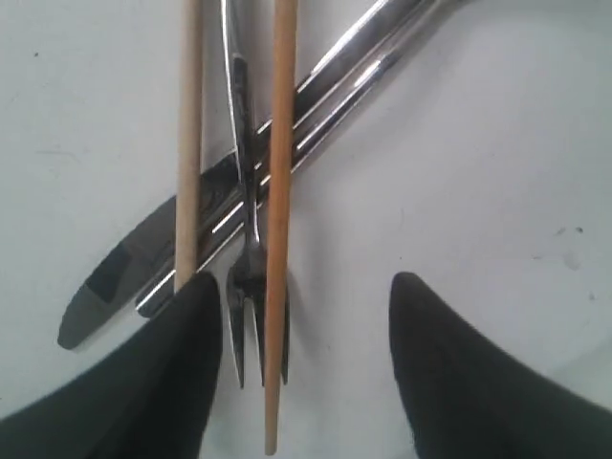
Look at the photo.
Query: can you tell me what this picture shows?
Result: two thin sticks, a small fork and a couple of long metal utensils are piled on a white surface, with two dark gripper fingers at the bottom.
Query: does the gripper's pointing line pass within 2 cm of the wooden chopsticks at pixel (279,143)
Yes or no?
Result: no
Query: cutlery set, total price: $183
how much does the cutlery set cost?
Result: $183
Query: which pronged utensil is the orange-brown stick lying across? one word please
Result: fork
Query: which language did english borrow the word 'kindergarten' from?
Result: german
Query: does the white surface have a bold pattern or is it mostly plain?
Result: mostly plain, few small specks
